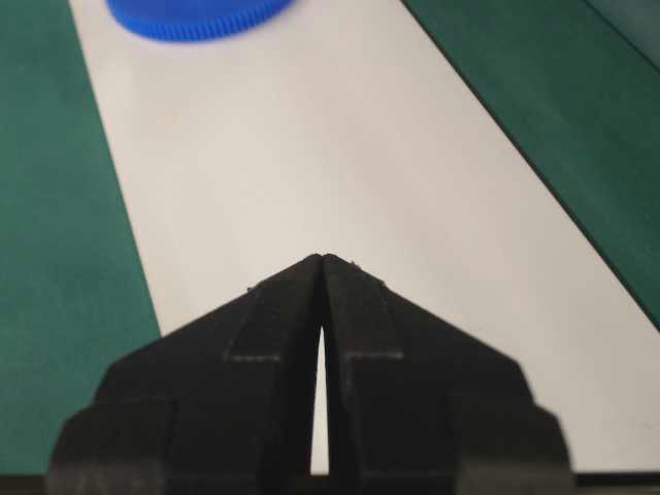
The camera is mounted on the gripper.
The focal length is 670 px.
(1) Which has the lower depth value, the spot at (489, 223) or the spot at (258, 144)?
A: the spot at (258, 144)
B: the spot at (489, 223)
Solution: B: the spot at (489, 223)
(2) the camera and the spot at (299, 127) less than 30 cm apart?
A: No
B: Yes
Solution: A: No
(3) depth of the spot at (133, 170)
A: 24.2 cm
B: 42.5 cm
Solution: B: 42.5 cm
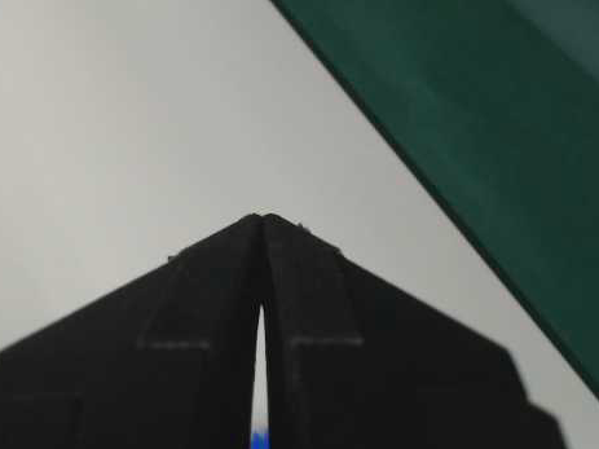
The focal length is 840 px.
(4) Which has the lower depth value, the spot at (12, 20) or the spot at (434, 123)?
A: the spot at (12, 20)
B: the spot at (434, 123)
Solution: B: the spot at (434, 123)
(5) the camera and the spot at (503, 101) less than 92 cm apart?
A: Yes
B: No
Solution: A: Yes
(6) depth of the spot at (62, 142)
A: 25.9 cm
B: 44.5 cm
Solution: B: 44.5 cm
